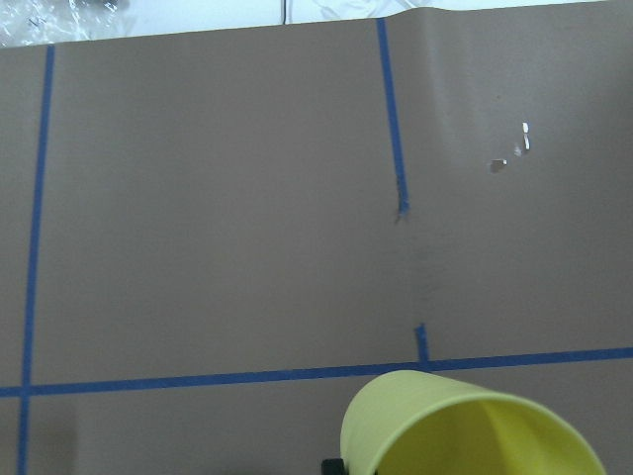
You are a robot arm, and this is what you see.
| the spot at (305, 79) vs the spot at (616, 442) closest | The spot at (616, 442) |
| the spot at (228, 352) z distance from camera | 46 cm |
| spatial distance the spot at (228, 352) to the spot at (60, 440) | 18 cm |
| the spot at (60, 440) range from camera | 45 cm |
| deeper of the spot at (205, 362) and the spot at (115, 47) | The spot at (115, 47) |
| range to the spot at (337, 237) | 48 cm |
